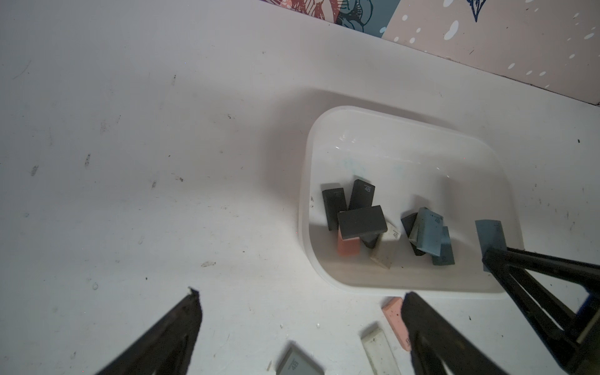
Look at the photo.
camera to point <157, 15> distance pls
About 25.9 cm.

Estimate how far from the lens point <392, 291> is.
About 17.7 cm.

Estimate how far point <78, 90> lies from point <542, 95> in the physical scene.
About 73.6 cm.

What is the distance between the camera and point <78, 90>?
About 21.8 cm.

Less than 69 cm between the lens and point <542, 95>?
Yes.

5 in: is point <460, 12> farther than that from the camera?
Yes.

